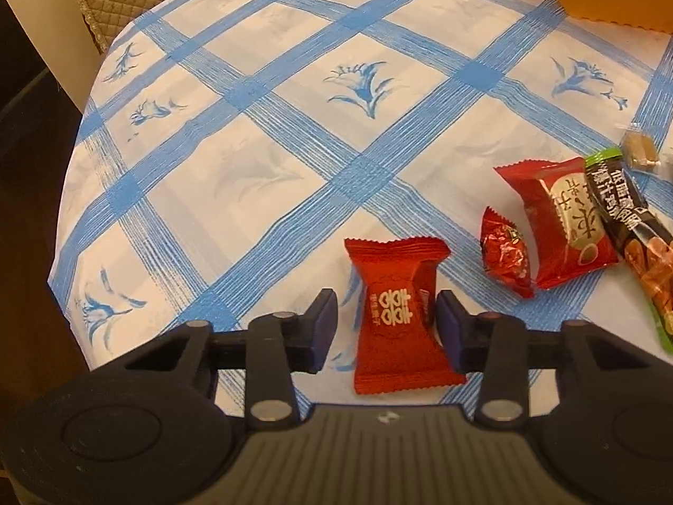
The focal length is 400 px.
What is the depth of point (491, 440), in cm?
5.2
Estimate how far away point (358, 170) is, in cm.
22.2
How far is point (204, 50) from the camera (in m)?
0.306
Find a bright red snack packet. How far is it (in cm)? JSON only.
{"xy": [398, 352], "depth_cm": 14.4}
